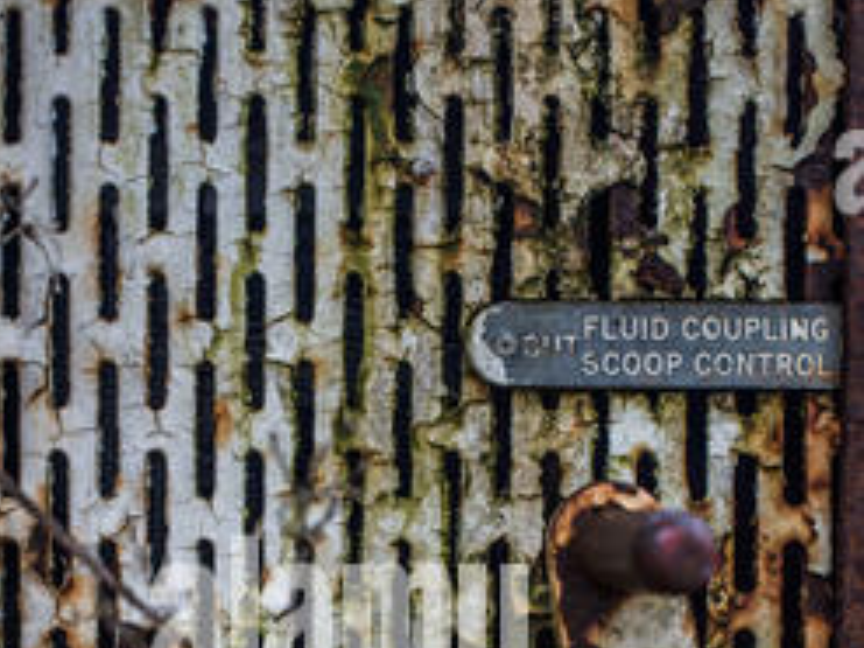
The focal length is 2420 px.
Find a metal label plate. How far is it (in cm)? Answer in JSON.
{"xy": [659, 345], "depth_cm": 66.1}
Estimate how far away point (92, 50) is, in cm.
65.9
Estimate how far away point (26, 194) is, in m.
0.660
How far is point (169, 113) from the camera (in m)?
0.659
